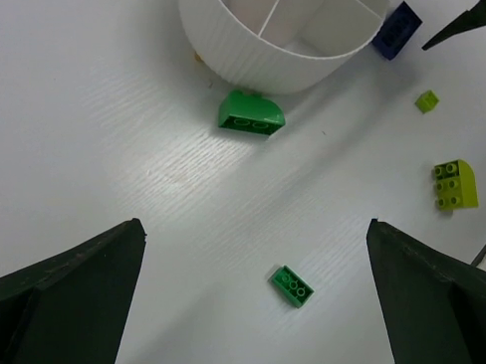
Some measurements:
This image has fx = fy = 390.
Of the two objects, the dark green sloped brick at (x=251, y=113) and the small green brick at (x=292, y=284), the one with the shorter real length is the small green brick.
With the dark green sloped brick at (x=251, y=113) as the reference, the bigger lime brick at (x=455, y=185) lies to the right in the picture.
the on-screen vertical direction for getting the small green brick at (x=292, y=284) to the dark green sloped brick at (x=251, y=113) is up
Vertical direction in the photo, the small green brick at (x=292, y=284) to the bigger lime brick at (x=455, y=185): up.
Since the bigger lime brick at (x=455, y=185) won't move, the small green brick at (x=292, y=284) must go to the right in the image to meet it.
